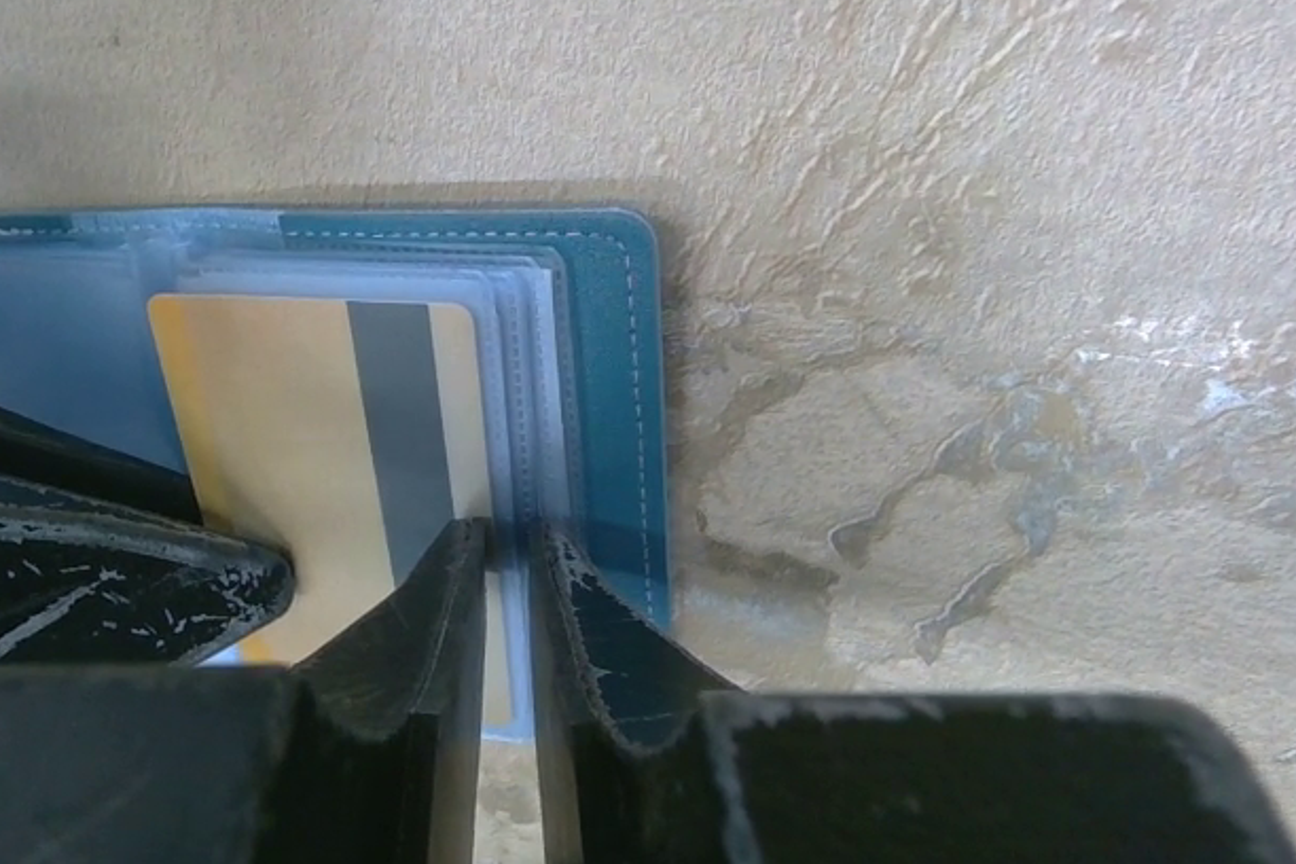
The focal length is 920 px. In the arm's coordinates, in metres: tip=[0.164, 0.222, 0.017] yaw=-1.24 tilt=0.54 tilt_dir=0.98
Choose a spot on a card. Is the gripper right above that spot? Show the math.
Card: pixel (325, 388)
Spot straight below the gripper: (530, 514)
Error right in the image ~ -0.031 m
Error up in the image ~ 0.024 m
Image right, in the arm's axes = (cos(yaw), sin(yaw)) = (cos(-1.24), sin(-1.24)) = (0.325, -0.946)
Image up, in the arm's axes = (-sin(yaw), cos(yaw)) = (0.946, 0.325)
Move = error right * image right + error up * image up = -0.031 * (0.325, -0.946) + 0.024 * (0.946, 0.325) = (0.013, 0.037) m
Target = tip + move = (0.164, 0.222) + (0.013, 0.037) = (0.177, 0.259) m
Distance to move = sqrt(0.013**2 + 0.037**2) = 0.039 m
Lined up (within 0.02 m)? 0.039 >= 0.02, so no
